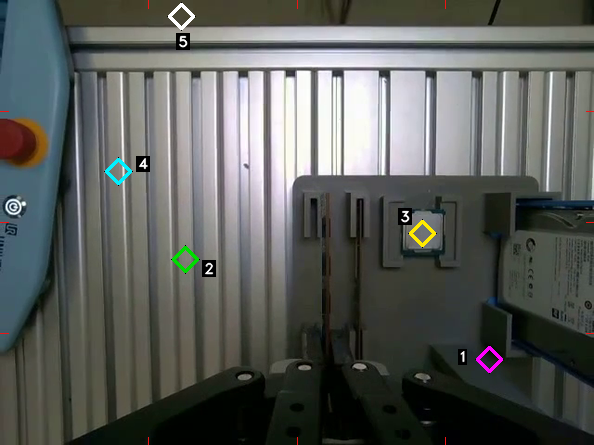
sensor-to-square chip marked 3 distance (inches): 12
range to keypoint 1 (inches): 12
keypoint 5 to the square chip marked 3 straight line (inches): 11
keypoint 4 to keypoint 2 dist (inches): 4
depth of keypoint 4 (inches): 12
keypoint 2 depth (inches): 12
